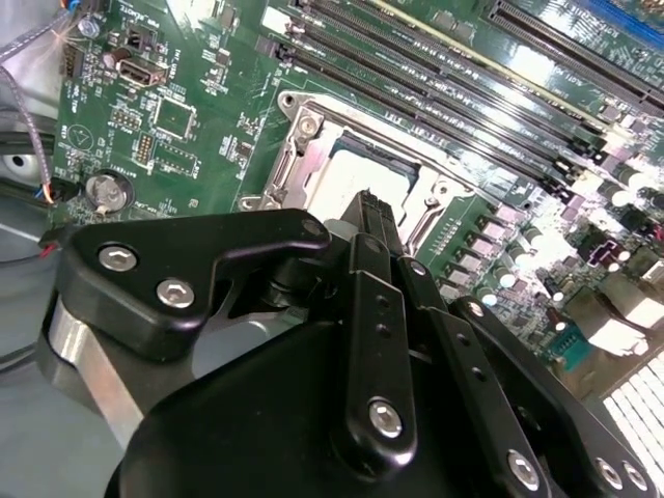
At what distance from the camera does point (545, 312) appear, in millimetres?

approximately 235 millimeters

Determine whether point (252, 151) is positioned at a distance of less than 300 millimeters from the camera. (Y/N)

Y

What's the z-distance of point (601, 192) from the camera, in millimetres?

approximately 198 millimeters

distance camera point (145, 169)
[millimetres]

approximately 202 millimeters

Give me the range from the camera to point (343, 391). [millimetres]

approximately 67 millimeters

Between point (176, 297) and point (222, 23), which is further from where the shot was taken?

point (222, 23)

What's the straight distance from point (601, 192) over to point (176, 297), in millimetres?

approximately 206 millimeters

If you stretched a string from point (545, 312) straight to point (222, 23), how long would it be, in millimetres?

approximately 223 millimeters

